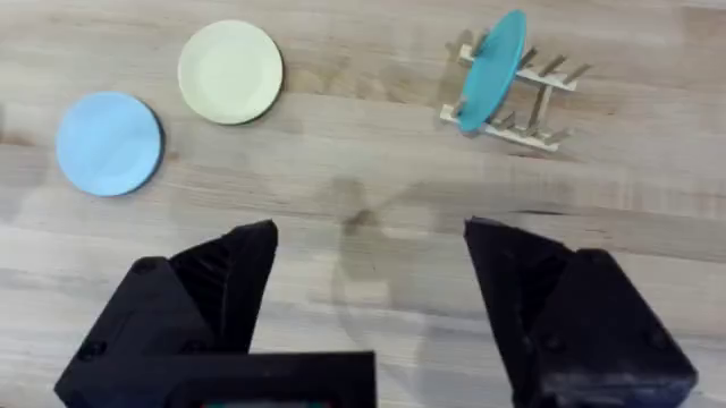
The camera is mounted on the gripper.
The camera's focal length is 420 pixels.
[request] What distance is the teal plate at x=492, y=68 from the camera at?
[reply] Around 15.1in
[request] What's the z-distance of point x=428, y=360 from the camera?
[reply] Around 17.4in
[request] Point x=428, y=360 is how far from the teal plate at x=492, y=68?
[reply] Around 12.0in
[request] What's the distance to point x=190, y=112 from the camera position?
[reply] Around 18.1in
